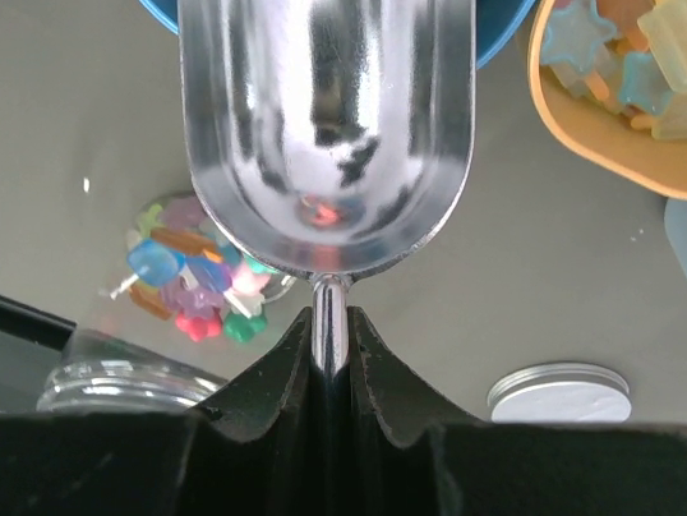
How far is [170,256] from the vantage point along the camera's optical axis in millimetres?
213

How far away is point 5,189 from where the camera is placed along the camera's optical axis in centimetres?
22.8

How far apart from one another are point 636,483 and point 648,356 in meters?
0.301

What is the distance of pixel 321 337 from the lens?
0.110m

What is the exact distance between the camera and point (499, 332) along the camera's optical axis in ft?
0.915

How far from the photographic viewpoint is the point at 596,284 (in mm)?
244

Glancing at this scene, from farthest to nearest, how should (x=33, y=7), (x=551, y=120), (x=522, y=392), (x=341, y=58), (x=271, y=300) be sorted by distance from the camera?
(x=522, y=392) → (x=271, y=300) → (x=33, y=7) → (x=551, y=120) → (x=341, y=58)

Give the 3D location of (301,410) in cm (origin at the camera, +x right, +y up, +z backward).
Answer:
(-0.6, -2.3, -7.5)

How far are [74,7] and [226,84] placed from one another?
0.100m

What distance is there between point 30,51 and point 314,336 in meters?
0.155

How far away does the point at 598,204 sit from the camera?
20.8 cm

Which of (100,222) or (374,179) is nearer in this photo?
(374,179)

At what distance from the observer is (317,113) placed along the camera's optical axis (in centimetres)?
10.6

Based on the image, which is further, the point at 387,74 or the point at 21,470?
the point at 387,74

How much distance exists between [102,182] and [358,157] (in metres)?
0.156

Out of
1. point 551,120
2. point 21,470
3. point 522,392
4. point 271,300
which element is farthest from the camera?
point 522,392

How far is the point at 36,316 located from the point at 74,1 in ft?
0.702

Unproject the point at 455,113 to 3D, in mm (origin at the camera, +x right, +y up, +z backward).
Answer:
(24, 31, -108)

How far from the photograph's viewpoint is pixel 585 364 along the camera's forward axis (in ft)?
0.966

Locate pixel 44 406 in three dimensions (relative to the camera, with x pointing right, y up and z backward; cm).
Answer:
(-10.2, -5.0, -17.0)

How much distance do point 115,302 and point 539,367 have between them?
0.241 m

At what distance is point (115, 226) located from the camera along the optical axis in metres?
0.241

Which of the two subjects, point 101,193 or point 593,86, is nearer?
point 593,86
